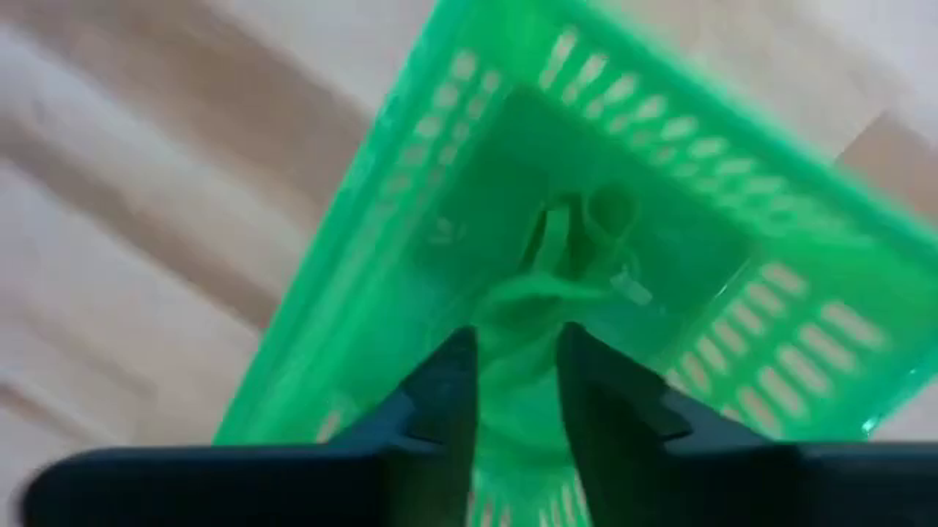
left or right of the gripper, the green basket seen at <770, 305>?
Going by the photo, right.

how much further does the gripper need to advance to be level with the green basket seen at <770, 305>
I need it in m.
The green basket seen at <770, 305>: 0.018m.

